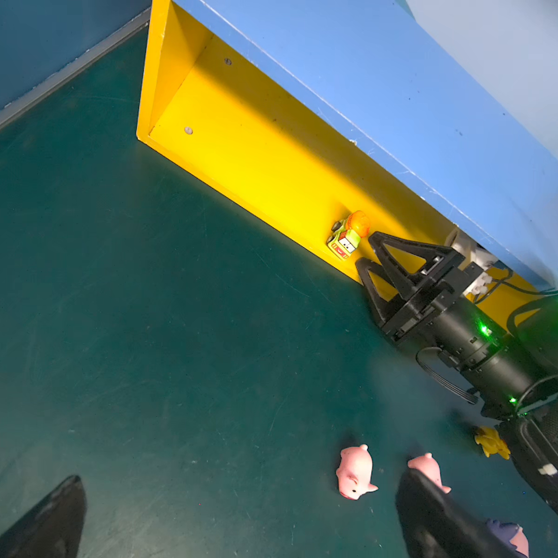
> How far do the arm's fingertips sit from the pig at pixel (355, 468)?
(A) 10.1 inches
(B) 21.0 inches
A
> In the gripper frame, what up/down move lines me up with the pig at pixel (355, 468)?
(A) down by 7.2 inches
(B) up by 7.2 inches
A
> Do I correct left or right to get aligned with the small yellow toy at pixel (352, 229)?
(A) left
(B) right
B
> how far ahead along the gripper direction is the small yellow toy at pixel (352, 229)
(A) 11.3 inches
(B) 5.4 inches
A
